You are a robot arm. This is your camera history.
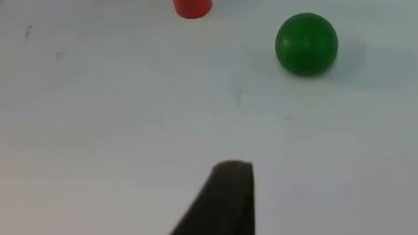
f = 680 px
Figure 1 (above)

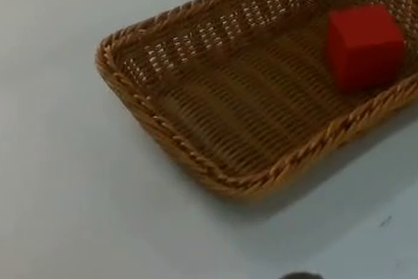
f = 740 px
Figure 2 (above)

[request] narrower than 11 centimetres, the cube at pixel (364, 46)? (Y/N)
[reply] Y
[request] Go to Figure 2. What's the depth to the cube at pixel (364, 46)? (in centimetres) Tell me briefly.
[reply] Approximately 60.2 centimetres.
